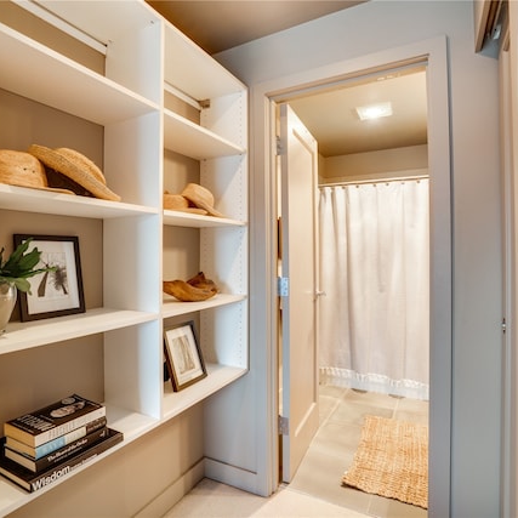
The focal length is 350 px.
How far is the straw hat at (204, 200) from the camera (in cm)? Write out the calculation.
Edges: (185, 187), (222, 215)
Physical size ≈ 21.1 cm
Apparent size = √((222 − 185)² + (215 − 187)²) = 46 px
Distance = focal length × physical size / apparent size = 350 × 21.1 / 46 = 160.5 cm
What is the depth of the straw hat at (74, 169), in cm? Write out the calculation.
Edges: (32, 145), (121, 200)
Physical size ≈ 30.9 cm
Apparent size = √((121 − 32)² + (200 − 145)²) = 105 px
Distance = focal length × physical size / apparent size = 350 × 30.9 / 105 = 103.0 cm
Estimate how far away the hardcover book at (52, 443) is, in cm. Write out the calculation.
Edges: (3, 446), (106, 425)
Physical size ≈ 29.5 cm
Apparent size = √((106 − 3)² + (446 − 425)²) = 105 px
Distance = focal length × physical size / apparent size = 350 × 29.5 / 105 = 98.3 cm
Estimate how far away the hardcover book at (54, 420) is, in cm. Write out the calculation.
Edges: (11, 438), (98, 403)
Physical size ≈ 27.5 cm
Apparent size = √((98 − 11)² + (438 − 403)²) = 94 px
Distance = focal length × physical size / apparent size = 350 × 27.5 / 94 = 102.4 cm
